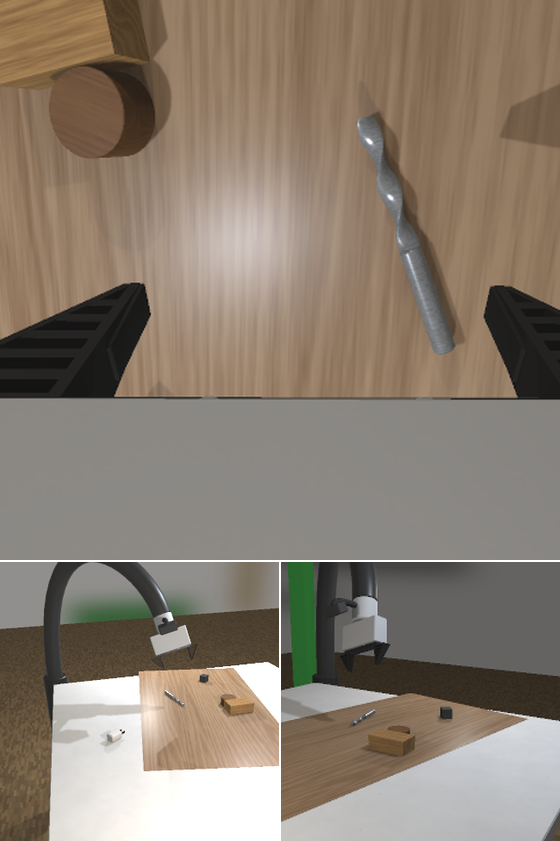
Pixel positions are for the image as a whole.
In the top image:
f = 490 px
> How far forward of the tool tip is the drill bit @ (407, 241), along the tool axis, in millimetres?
102 mm or so.
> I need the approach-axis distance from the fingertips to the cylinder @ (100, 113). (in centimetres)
About 14.6 cm.
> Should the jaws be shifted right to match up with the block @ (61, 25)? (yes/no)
No
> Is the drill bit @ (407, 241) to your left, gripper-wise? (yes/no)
No
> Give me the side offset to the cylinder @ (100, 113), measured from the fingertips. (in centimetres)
About 11.1 cm to the left, I think.
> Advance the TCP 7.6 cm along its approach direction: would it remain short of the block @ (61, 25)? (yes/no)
Yes
